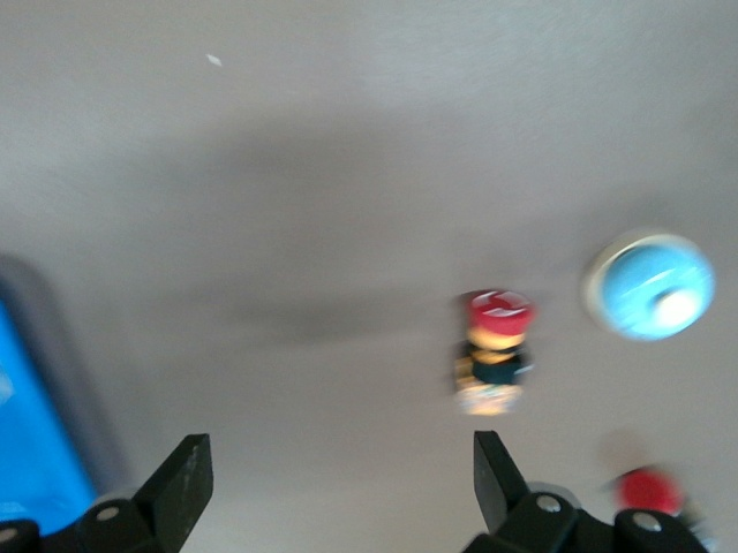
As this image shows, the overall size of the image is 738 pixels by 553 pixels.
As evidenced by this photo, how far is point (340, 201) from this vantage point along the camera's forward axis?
27.0cm

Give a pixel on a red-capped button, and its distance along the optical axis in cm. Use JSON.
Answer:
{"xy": [495, 346], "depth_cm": 27.2}

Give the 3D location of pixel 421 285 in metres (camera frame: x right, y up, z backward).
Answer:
(0.032, -0.004, -0.289)

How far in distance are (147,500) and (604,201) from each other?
0.267 meters

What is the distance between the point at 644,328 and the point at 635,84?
0.449 feet

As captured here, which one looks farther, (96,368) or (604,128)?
(96,368)

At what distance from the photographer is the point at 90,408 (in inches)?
13.29

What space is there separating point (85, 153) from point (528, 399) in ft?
1.085

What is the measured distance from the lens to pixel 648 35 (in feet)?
0.756

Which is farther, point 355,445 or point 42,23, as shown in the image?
point 355,445

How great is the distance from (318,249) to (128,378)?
17.7cm

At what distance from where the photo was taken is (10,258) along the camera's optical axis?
294 mm

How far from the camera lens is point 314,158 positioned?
262mm

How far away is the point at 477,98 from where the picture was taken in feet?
0.805

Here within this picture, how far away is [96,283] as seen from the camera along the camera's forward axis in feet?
0.979

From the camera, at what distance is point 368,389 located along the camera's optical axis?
0.320 m

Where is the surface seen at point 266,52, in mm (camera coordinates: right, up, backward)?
(-57, 123, -242)

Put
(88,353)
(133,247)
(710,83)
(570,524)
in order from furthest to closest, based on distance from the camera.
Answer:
(88,353) → (133,247) → (710,83) → (570,524)
